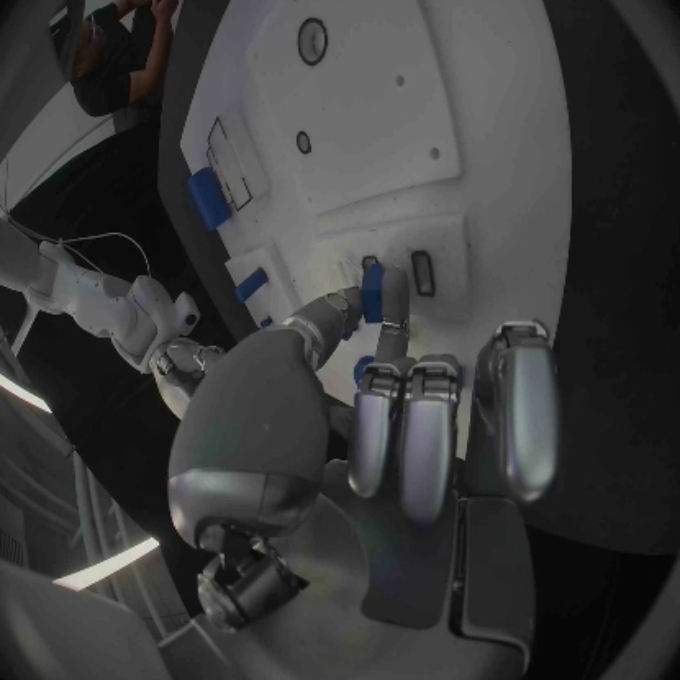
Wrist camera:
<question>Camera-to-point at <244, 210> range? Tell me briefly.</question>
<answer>Roughly 22.2 cm.</answer>
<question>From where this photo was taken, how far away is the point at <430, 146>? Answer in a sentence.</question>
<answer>I'd say 8.1 cm.</answer>
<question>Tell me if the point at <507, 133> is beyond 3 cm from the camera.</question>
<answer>Yes</answer>
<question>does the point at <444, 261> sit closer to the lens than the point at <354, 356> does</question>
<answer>Yes</answer>
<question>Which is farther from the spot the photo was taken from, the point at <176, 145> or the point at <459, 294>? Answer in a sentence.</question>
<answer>The point at <176, 145> is deeper.</answer>
